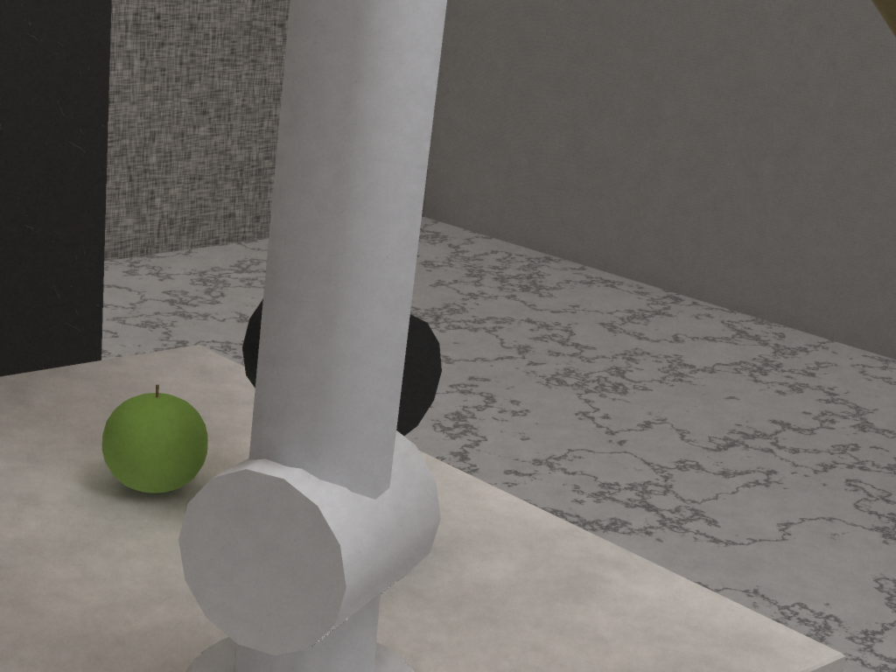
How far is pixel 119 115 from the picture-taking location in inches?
186.72

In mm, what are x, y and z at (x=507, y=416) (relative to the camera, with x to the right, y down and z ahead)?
(135, 183, 3842)

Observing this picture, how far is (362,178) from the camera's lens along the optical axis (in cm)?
86.3

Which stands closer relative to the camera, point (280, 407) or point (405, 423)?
point (280, 407)

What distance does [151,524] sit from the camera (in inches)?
50.02

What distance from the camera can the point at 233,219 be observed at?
514.4 centimetres

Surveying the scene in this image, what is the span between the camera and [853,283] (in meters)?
4.619

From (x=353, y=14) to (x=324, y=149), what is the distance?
70 millimetres

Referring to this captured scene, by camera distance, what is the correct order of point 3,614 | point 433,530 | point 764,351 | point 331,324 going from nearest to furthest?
point 331,324 < point 433,530 < point 3,614 < point 764,351

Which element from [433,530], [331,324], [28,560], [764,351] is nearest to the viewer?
[331,324]

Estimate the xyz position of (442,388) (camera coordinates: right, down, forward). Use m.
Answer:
(-0.014, 0.124, 3.996)

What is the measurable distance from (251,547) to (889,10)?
43.3cm

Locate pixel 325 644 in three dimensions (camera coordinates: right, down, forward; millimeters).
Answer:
(-69, 174, 944)

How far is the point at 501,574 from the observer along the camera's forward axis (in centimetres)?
123.9

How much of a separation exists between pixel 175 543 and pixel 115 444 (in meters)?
0.105

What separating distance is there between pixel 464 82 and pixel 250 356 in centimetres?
439.5

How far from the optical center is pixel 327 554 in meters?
0.894

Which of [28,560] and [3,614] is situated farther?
[28,560]

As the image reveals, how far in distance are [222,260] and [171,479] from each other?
3.703 m

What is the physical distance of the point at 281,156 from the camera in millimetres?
883

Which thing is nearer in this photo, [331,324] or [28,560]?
[331,324]

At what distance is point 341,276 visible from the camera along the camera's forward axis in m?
0.877

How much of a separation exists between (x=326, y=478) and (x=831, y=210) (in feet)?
12.828
